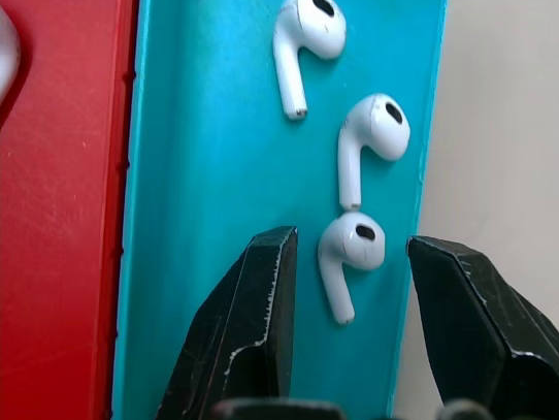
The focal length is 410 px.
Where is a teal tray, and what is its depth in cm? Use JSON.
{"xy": [223, 170], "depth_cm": 11.0}
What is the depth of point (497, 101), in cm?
11.8
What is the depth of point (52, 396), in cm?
9.4
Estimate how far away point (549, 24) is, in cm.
12.0
